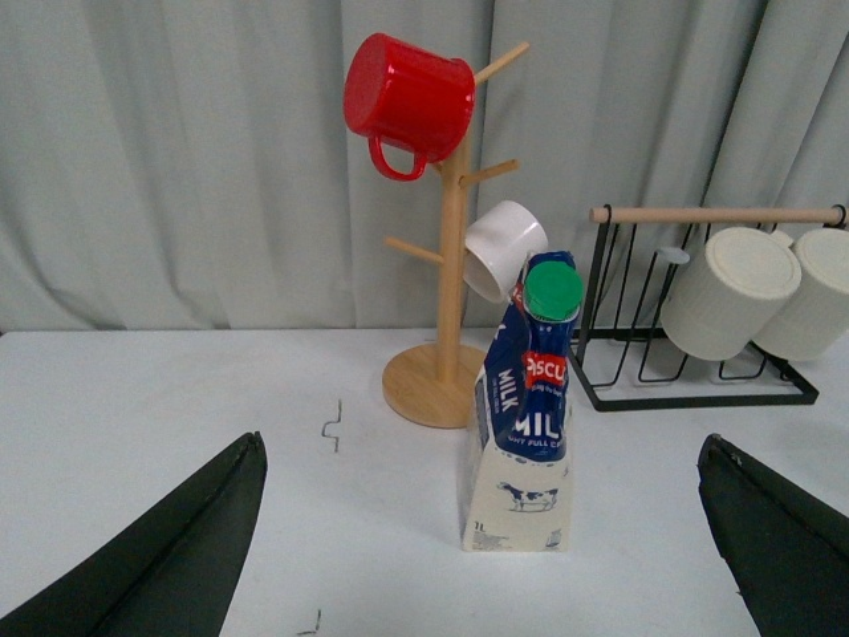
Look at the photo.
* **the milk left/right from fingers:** 4.7 cm to the right
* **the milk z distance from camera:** 28.9 cm
